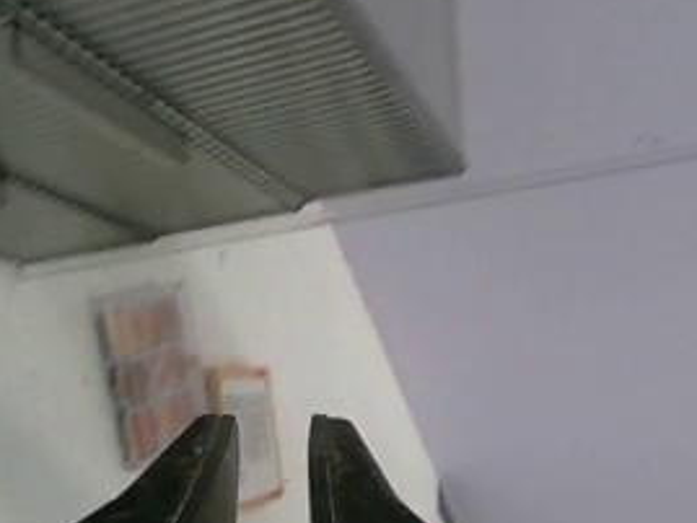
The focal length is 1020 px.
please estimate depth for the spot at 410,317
Approx. 81.1 centimeters.
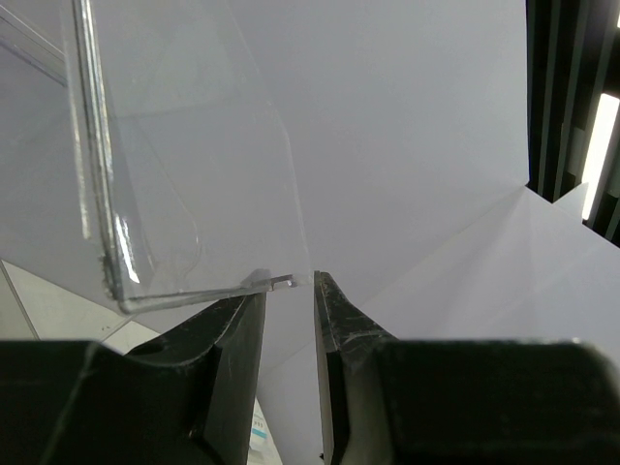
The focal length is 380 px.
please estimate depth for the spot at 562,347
Approx. 3.4 centimeters.
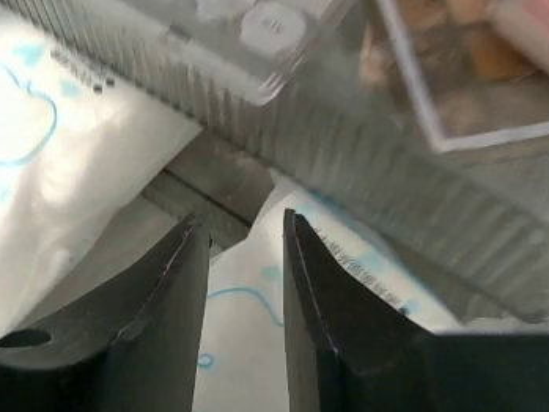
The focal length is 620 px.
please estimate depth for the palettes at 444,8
Approx. 18.1 centimeters.
